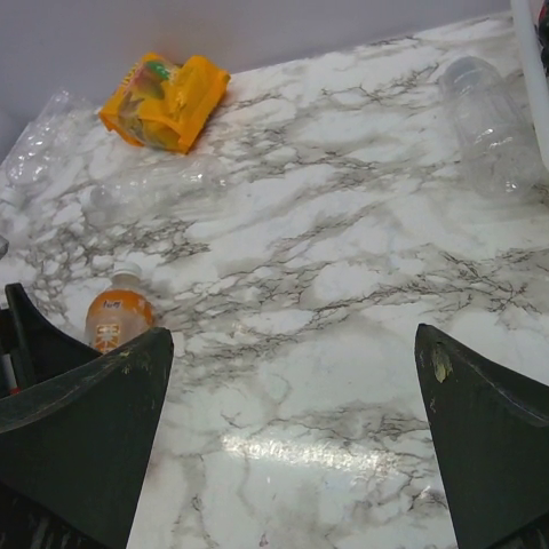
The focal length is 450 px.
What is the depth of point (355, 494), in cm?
33.1
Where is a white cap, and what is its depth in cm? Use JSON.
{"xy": [121, 268], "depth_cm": 55.0}
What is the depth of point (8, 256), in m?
0.66
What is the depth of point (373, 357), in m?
0.38
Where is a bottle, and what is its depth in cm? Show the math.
Pixel: (119, 315)
Edge pixels: (87, 315), (144, 298)
Span in the image = sqrt((144 - 87)**2 + (315 - 298)**2) = 59 px
Physical span ~ 5.6 cm
Depth = focal length * physical span / span in the image = 450 * 5.6 / 59 = 42.7 cm
